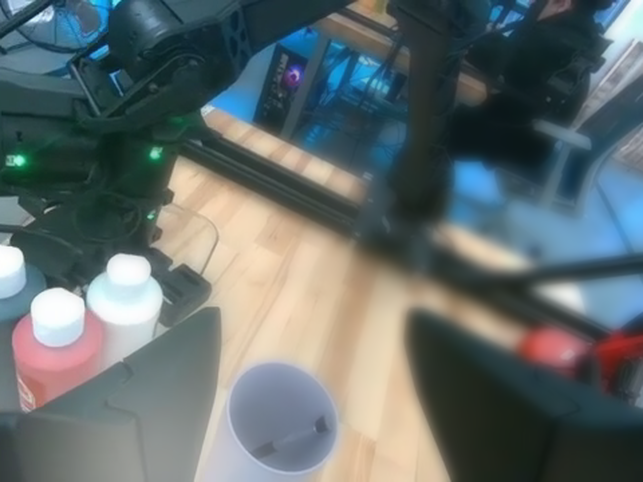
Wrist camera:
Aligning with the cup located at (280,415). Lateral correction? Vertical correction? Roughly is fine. I'd say 12 mm to the left and 176 mm down.
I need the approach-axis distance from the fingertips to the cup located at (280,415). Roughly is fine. Roughly 166 mm.
